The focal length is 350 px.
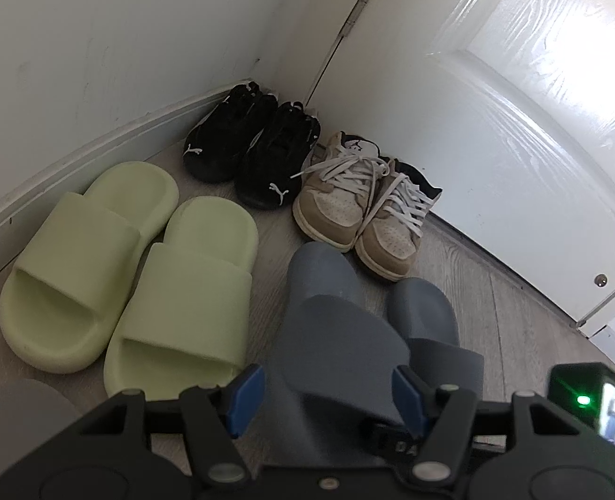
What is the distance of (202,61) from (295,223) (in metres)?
0.266

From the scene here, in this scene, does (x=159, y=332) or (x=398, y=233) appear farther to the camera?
(x=398, y=233)

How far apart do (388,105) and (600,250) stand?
1.739 ft

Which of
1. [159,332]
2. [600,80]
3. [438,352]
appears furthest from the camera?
[600,80]

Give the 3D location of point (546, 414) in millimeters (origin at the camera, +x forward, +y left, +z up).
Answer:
(68, -63, -42)

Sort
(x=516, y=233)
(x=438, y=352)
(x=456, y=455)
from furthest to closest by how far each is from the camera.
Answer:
(x=516, y=233)
(x=438, y=352)
(x=456, y=455)

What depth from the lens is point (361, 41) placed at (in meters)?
0.503

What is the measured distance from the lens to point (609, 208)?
489 mm

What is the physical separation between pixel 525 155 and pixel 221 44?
1.736ft

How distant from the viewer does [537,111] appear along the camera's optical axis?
465 mm

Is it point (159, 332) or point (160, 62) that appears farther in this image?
point (160, 62)

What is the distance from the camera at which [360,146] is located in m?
0.504

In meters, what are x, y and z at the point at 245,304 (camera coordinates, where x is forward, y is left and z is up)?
(0.278, 0.051, -0.044)

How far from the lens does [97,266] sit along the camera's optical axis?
0.753ft

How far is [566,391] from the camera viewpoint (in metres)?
0.121

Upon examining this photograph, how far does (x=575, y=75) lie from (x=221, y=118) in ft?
1.896

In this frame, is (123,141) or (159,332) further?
(123,141)

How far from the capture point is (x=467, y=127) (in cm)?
52.9

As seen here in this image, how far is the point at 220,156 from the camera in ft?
1.422

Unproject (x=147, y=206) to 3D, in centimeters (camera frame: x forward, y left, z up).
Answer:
(33.1, 16.5, 4.7)

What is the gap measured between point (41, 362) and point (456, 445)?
0.870 ft

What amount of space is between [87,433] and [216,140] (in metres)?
0.428

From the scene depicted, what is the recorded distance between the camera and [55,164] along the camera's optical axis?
0.265 meters
